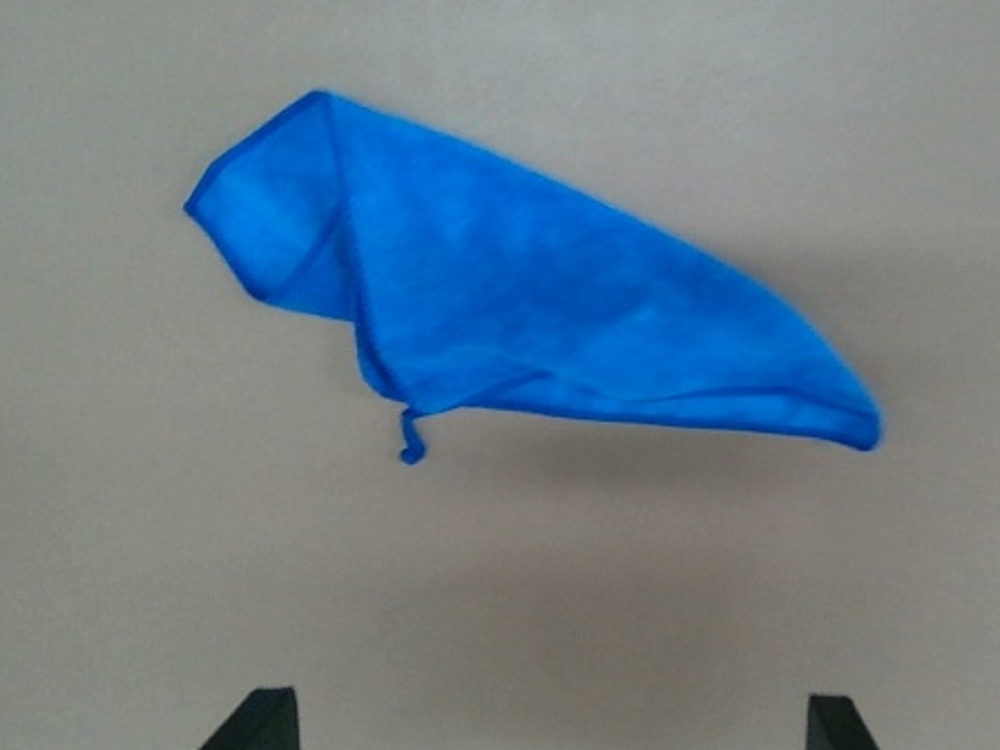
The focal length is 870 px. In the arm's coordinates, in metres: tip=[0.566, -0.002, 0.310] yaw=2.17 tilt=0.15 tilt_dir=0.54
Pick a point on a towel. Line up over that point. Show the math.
Towel: at (514, 306)
Spot straight below the gripper: (595, 363)
Error right in the picture ≈ -0.042 m
Error up in the picture ≈ 0.030 m
Picture right, in the arm's axes = (cos(yaw), sin(yaw)) = (cos(2.17), sin(2.17)) = (-0.564, 0.826)
Picture up, in the arm's axes = (-sin(yaw), cos(yaw)) = (-0.826, -0.564)
Move = error right × picture right + error up × picture up = -0.042 × (-0.564, 0.826) + 0.030 × (-0.826, -0.564) = (-0.001, -0.052) m
Goal = tip + move = (0.566, -0.002) + (-0.001, -0.052) = (0.565, -0.054) m
Length of the move = √((-0.001)² + (-0.052)²) = 0.052 m
Already lined up (within 0.02 m)? 0.052 ≥ 0.02, so no
